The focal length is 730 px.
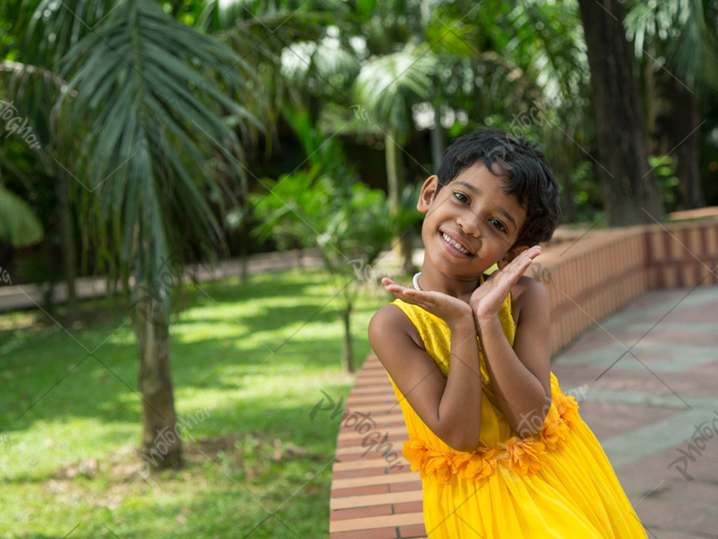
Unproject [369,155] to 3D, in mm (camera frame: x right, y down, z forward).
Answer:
(234, -2652, 16971)

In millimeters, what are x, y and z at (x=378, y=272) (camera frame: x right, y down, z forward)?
(194, 30, 7337)

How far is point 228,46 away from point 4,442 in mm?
2849

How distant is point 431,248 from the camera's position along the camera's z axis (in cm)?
146

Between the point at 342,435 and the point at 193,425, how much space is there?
95.9 inches

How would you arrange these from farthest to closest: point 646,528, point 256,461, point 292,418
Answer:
point 292,418, point 256,461, point 646,528

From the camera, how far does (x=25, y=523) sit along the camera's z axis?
10.7 feet

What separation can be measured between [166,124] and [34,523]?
188 centimetres

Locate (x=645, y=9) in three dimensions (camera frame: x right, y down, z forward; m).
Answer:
(3.78, -3.43, 9.67)

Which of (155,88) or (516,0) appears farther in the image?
(516,0)

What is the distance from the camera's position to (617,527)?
4.61 feet

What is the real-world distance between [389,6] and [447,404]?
10727mm

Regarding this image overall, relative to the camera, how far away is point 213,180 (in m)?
3.12

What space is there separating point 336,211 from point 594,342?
86.8 inches

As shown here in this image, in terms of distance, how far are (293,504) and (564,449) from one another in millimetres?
2187

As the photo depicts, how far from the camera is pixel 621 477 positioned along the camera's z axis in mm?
2889

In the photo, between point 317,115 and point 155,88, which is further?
point 317,115

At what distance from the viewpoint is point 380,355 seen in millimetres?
1424

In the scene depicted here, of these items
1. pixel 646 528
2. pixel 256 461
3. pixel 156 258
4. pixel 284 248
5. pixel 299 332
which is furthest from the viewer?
pixel 284 248

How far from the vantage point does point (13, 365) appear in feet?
22.9

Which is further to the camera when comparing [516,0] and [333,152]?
[516,0]

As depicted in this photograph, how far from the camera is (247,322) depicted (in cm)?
846

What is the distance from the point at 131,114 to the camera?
2869 millimetres
